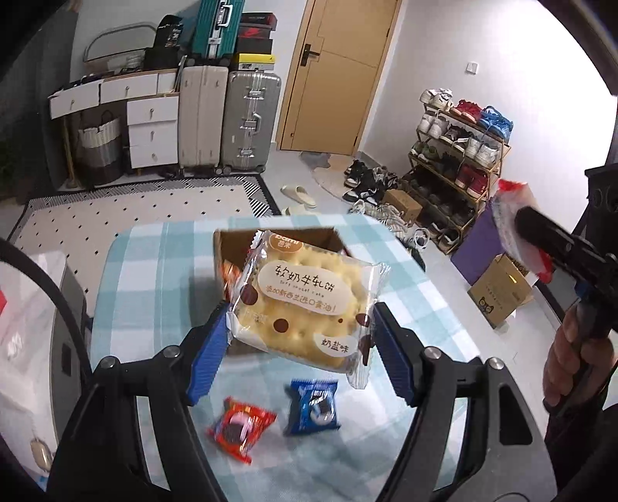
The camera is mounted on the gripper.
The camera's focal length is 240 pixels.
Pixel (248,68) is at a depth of 140 centimeters.
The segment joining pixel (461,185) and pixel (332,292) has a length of 187 centimeters.
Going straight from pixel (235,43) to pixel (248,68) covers 24 centimeters.
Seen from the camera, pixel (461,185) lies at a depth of 149 centimeters.
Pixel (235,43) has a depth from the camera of 121 centimeters.
